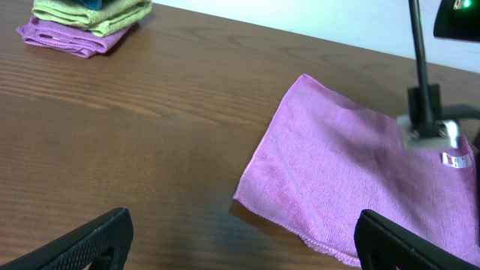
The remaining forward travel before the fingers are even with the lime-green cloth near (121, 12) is three hundred sixty-two millimetres.
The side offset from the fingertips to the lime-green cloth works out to one hundred ninety-four millimetres to the left.
